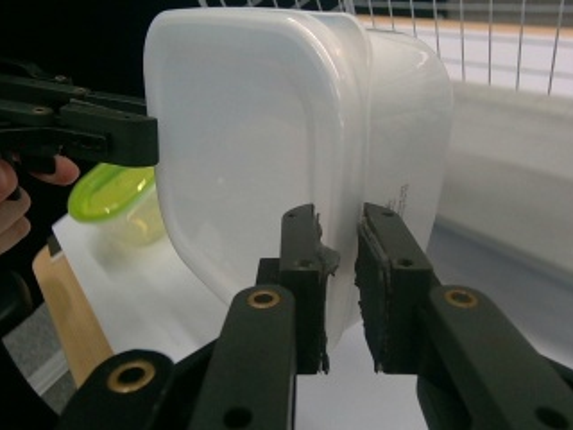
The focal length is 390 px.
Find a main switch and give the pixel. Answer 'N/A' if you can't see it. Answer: N/A
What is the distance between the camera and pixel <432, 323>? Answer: ~6.7 centimeters.
